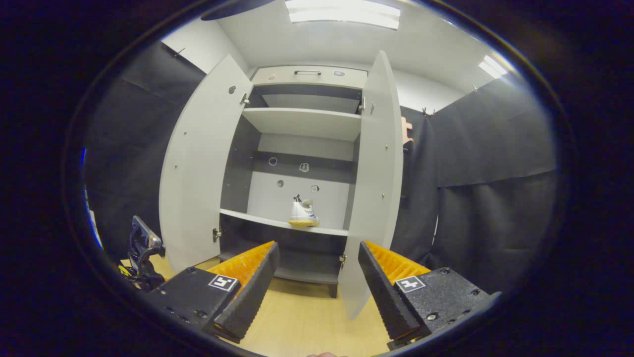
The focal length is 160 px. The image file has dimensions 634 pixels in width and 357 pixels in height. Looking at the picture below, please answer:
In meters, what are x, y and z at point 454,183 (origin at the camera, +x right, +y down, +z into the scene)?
(0.981, 0.011, 0.823)

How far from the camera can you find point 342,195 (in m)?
0.765

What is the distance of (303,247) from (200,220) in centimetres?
49.6

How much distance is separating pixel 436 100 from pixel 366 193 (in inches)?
68.19

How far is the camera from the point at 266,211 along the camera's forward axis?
0.769 m

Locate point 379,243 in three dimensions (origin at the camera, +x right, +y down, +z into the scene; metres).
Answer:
(0.102, 0.114, 0.231)

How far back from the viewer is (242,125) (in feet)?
1.899

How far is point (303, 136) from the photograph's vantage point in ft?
2.662

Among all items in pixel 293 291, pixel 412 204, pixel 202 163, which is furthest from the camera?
pixel 412 204

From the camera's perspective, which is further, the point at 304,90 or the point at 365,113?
the point at 304,90

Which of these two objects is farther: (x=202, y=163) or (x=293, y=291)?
(x=293, y=291)

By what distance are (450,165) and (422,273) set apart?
1.235 metres

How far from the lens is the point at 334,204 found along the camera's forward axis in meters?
0.762

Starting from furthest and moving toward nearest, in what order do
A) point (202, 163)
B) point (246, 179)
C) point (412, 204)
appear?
point (412, 204), point (246, 179), point (202, 163)

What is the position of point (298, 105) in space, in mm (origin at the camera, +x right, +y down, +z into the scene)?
(-99, -452, 731)

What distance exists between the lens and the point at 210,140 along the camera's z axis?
1.299ft

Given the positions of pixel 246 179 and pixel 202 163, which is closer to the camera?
pixel 202 163

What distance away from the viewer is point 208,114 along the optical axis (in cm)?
34.7

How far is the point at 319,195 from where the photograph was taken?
77.1 cm

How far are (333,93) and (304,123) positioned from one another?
7.95 inches

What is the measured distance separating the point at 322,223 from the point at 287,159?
40.4 cm

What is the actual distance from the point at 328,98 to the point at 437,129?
3.423ft

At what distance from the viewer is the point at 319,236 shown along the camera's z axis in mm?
715
